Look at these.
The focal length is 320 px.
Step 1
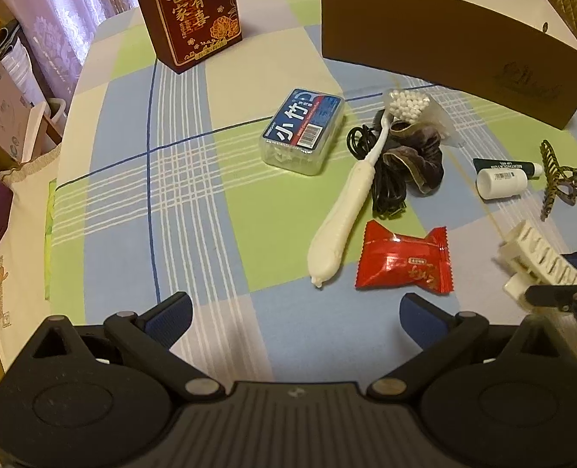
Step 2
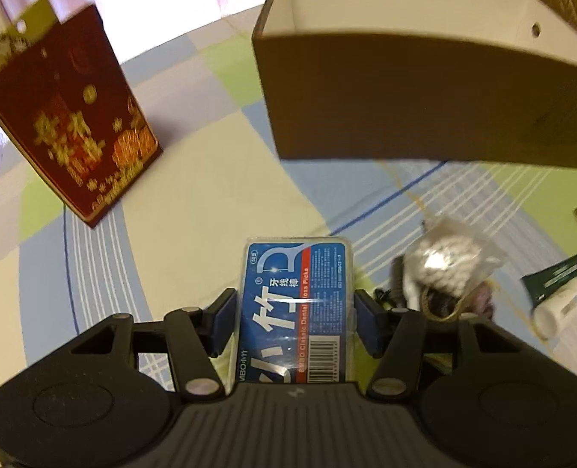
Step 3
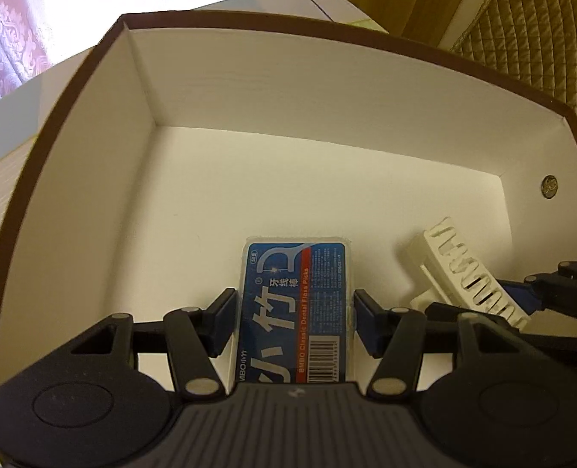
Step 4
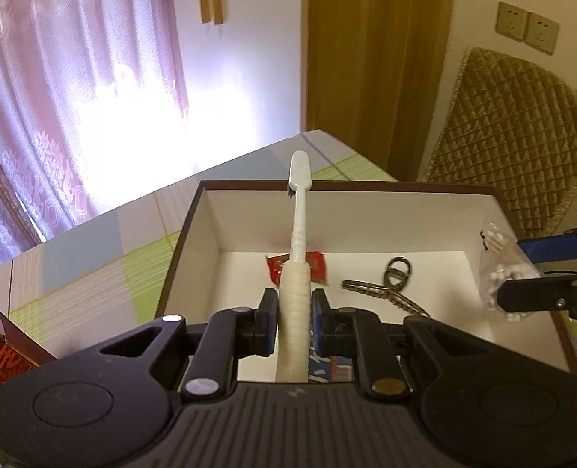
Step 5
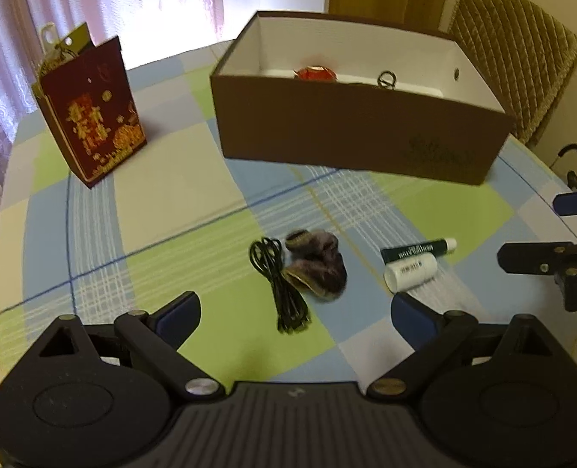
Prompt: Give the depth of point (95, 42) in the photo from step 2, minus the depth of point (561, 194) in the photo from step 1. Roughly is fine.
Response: -75 mm

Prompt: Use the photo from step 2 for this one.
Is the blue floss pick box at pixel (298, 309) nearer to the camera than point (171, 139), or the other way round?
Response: the blue floss pick box at pixel (298, 309)

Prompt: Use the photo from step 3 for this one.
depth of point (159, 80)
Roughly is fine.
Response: 201 mm

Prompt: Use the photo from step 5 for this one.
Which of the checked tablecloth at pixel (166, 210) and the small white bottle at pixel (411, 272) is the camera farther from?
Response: the checked tablecloth

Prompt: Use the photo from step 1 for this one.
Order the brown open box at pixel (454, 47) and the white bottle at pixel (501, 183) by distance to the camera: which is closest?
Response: the white bottle

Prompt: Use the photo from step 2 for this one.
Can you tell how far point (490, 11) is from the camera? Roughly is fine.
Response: 288 mm

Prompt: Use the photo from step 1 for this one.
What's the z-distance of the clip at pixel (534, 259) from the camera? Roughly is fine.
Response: 180 mm

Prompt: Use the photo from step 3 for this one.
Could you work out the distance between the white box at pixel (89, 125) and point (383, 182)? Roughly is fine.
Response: 218 mm

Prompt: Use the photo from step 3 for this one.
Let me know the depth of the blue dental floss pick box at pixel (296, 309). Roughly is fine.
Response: 139 mm

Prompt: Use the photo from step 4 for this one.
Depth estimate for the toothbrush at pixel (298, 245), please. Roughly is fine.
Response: 162 mm

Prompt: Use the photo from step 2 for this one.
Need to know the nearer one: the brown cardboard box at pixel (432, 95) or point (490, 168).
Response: the brown cardboard box at pixel (432, 95)

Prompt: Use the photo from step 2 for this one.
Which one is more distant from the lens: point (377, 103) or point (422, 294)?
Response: point (377, 103)

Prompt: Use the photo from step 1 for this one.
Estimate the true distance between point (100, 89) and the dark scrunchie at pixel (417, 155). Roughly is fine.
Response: 417 mm

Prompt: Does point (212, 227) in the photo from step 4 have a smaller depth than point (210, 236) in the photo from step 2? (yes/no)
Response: no

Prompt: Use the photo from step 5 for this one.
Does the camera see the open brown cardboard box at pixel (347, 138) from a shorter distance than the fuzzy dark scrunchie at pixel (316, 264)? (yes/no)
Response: no

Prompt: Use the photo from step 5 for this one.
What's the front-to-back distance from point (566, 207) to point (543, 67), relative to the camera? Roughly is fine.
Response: 373 mm

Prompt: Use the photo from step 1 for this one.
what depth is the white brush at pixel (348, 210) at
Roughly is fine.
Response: 234 mm

